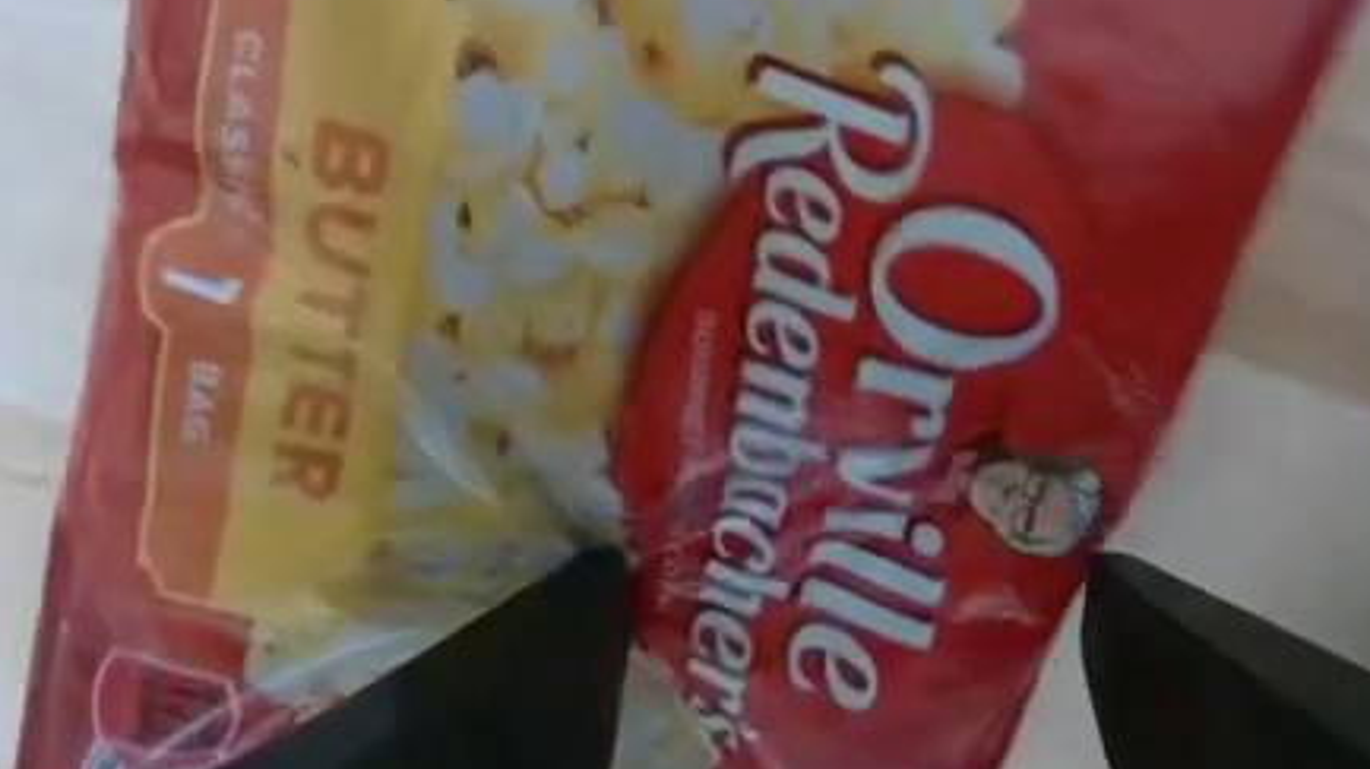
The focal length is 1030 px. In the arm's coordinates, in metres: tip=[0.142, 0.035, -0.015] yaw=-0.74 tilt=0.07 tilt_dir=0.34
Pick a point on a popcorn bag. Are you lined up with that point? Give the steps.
Popcorn bag: pixel (697, 169)
Going straight down, the gripper lands at: (865, 597)
Offset right in the image ~ -0.017 m
Offset up in the image ~ 0.045 m
Image right, in the arm's axes = (cos(yaw), sin(yaw)) = (cos(-0.74), sin(-0.74)) = (0.738, -0.674)
Image up, in the arm's axes = (-sin(yaw), cos(yaw)) = (0.674, 0.738)
Move = offset right * image right + offset up * image up = -0.017 * (0.738, -0.674) + 0.045 * (0.674, 0.738) = (0.018, 0.045) m
New position = tip + move = (0.142, 0.035) + (0.018, 0.045) = (0.160, 0.080) m
Distance to move = sqrt(0.018**2 + 0.045**2) = 0.048 m
Lined up (within 0.02 m)? 0.048 >= 0.02, so no
